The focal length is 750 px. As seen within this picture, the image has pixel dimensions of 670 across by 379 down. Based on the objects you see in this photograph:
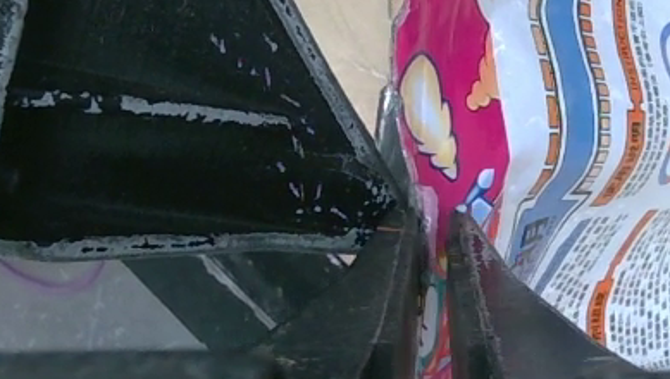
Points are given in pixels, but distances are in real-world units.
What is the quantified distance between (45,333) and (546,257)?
17.54 inches

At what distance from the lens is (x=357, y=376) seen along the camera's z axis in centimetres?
7.3

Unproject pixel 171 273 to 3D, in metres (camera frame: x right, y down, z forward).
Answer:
(-0.106, 0.054, 0.520)

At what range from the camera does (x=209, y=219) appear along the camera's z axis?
0.446 feet

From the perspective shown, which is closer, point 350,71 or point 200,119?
point 200,119

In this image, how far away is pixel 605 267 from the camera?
0.841ft

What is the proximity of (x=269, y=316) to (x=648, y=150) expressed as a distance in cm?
32.7

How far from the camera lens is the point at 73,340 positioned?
0.564m

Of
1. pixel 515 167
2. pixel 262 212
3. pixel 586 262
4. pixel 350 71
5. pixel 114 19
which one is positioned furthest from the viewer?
pixel 350 71

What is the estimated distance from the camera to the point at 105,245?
4.92 inches

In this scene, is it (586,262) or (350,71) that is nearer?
(586,262)

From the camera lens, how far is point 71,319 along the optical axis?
56.1 cm

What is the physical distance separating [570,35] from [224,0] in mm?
95

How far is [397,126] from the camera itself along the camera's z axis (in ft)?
0.500

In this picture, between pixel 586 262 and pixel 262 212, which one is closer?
pixel 262 212

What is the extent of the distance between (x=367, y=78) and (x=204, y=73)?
0.336m

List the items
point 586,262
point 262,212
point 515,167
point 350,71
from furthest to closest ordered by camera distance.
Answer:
point 350,71 > point 586,262 > point 515,167 > point 262,212

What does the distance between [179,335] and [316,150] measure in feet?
1.358

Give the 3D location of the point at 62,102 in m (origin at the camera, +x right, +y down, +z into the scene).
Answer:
(-0.041, -0.013, 0.119)

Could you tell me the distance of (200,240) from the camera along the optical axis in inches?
5.29

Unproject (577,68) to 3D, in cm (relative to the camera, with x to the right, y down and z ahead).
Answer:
(6.2, -3.1, 18.2)

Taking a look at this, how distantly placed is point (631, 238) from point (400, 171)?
0.468ft

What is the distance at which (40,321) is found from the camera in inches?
22.49
